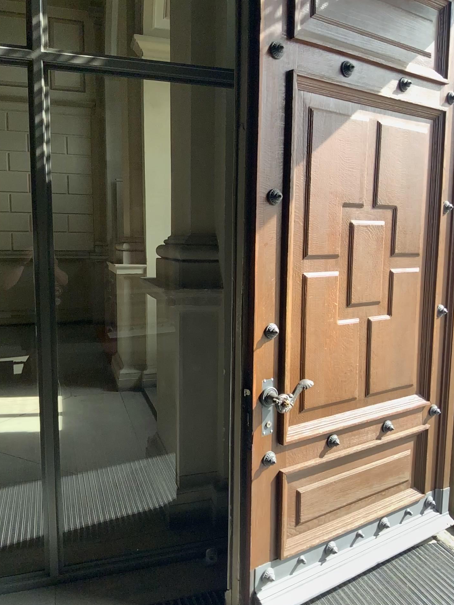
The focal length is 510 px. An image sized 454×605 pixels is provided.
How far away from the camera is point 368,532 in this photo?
2.46 meters

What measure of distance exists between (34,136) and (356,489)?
214cm

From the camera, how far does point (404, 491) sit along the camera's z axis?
8.63 feet

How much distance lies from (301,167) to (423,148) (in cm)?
79

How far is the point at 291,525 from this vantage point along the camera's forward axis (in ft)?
7.28

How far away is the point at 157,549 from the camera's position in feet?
8.40

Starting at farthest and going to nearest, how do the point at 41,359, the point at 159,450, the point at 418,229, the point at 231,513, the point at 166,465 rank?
the point at 159,450
the point at 166,465
the point at 418,229
the point at 41,359
the point at 231,513

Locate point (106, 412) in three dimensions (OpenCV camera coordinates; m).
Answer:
(-1.09, 0.99, 4.64)

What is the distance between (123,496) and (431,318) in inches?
81.0

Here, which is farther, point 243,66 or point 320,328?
point 320,328

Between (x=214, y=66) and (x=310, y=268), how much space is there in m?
1.30

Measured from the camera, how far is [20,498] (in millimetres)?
3119

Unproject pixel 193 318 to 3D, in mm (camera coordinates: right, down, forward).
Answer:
(-190, 92, 2874)

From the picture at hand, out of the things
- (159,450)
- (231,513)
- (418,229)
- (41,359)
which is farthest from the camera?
(159,450)

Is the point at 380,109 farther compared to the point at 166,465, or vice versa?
the point at 166,465

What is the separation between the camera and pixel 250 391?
2.01m

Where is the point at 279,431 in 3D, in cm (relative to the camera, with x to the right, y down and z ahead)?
(21, 52, 207)

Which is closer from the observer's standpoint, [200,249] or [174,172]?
[200,249]

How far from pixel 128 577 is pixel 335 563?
955 mm

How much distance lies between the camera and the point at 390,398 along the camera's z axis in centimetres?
248

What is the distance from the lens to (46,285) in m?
2.24

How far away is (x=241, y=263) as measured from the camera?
195 cm

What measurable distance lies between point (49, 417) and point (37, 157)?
1126 mm
